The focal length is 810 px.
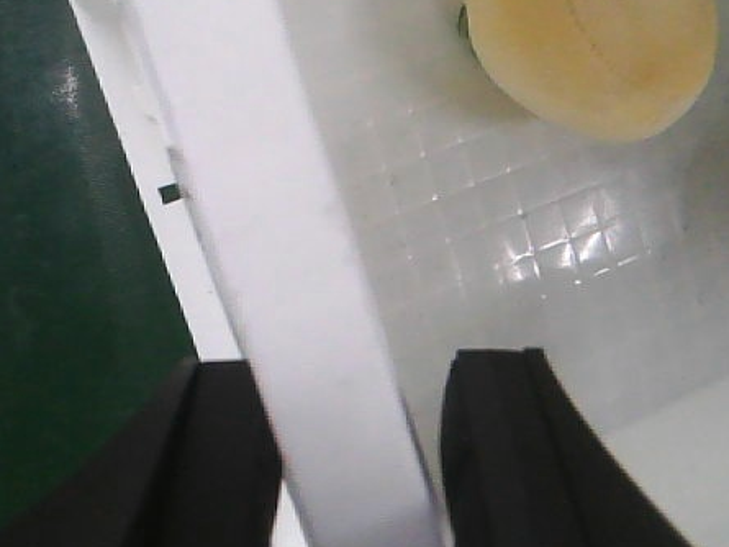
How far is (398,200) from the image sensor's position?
0.315 meters

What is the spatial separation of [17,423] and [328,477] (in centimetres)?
27.6

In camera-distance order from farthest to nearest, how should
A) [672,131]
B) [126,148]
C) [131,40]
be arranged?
[672,131], [126,148], [131,40]

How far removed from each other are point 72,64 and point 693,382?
287 mm

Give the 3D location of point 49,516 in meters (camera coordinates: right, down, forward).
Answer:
(-0.028, 0.022, 0.075)

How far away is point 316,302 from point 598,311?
0.256 meters

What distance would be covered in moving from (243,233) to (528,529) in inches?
1.53

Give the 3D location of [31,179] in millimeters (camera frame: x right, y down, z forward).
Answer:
(-129, -37, 313)

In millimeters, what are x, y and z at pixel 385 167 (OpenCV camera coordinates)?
(8, -41, 312)

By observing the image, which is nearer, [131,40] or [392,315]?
[131,40]

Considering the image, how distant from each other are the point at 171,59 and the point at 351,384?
38mm

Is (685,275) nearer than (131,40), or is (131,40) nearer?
(131,40)

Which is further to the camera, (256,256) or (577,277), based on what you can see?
(577,277)

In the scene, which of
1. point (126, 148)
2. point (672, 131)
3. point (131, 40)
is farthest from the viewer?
point (672, 131)

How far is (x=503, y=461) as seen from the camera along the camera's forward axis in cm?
8.3

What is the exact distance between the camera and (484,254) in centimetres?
31.2

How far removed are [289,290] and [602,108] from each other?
22.9 centimetres

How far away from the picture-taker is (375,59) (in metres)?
0.297

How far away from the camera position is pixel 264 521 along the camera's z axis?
0.086 m

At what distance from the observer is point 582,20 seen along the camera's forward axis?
27.0 centimetres

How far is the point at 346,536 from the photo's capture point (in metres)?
0.086

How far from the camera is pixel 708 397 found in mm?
351

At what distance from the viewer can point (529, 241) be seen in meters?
0.306
